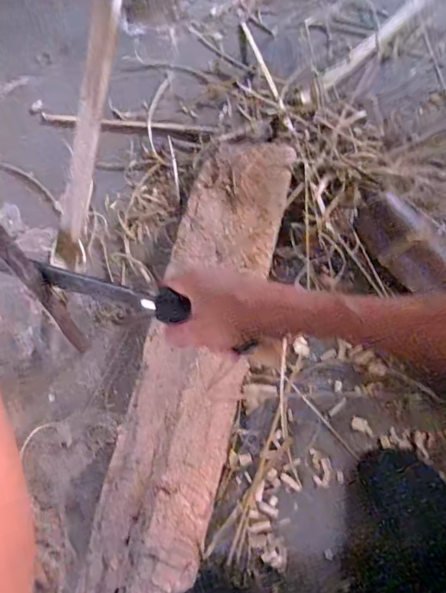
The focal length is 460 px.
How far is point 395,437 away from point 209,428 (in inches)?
8.97

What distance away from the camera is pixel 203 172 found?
1.963 ft

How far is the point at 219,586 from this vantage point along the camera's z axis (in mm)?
498

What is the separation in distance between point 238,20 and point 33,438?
0.654 m

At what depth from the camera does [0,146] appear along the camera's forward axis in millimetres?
637

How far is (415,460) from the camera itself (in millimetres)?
537

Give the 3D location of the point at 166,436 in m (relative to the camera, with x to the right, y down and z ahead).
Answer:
(-0.062, 0.153, 0.498)

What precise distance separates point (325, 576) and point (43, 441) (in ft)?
1.171

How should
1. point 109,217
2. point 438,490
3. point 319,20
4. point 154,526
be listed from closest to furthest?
point 154,526, point 438,490, point 109,217, point 319,20

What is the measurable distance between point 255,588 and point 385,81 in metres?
0.683

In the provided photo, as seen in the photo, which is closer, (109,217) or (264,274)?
(264,274)

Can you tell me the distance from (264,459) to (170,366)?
0.520ft

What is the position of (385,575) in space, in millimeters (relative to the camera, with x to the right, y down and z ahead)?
(179, 308, 499)

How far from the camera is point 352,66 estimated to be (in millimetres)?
653

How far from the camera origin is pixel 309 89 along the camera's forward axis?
63.8cm

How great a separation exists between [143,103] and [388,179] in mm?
356

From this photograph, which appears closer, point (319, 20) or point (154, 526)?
point (154, 526)

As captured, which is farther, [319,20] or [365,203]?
[319,20]

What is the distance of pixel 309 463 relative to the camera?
53.8 centimetres

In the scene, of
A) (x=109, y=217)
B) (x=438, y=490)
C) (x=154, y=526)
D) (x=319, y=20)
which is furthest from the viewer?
(x=319, y=20)

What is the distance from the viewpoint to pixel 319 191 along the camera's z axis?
1.910 ft

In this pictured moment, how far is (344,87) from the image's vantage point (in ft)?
2.105

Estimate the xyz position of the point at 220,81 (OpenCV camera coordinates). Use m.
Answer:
(-0.003, -0.311, 0.660)
